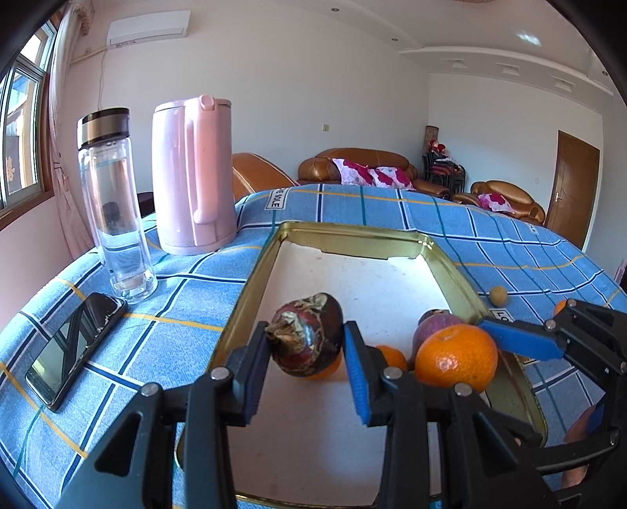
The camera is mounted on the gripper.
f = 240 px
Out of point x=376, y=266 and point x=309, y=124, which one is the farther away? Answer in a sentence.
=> Point x=309, y=124 is further.
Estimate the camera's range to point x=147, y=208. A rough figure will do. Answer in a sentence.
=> I'd estimate 1.5 metres.
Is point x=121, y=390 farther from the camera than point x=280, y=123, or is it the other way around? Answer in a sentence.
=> Point x=280, y=123 is further.
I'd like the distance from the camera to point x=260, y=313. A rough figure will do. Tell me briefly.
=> Roughly 0.2 metres.
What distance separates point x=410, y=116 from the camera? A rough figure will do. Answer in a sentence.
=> I'd estimate 3.2 metres.
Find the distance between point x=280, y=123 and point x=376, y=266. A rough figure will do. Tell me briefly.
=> approx 2.6 metres
